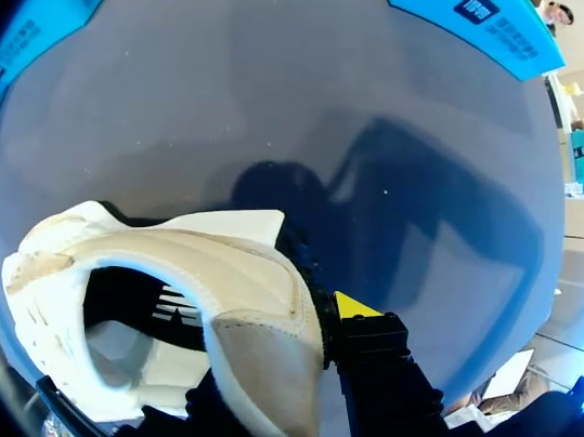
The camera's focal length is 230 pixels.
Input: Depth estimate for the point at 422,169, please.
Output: ~18.8 cm.
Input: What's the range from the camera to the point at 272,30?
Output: ~15.7 cm.
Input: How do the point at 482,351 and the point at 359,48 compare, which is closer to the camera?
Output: The point at 359,48.
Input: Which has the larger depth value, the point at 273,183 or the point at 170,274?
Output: The point at 273,183.
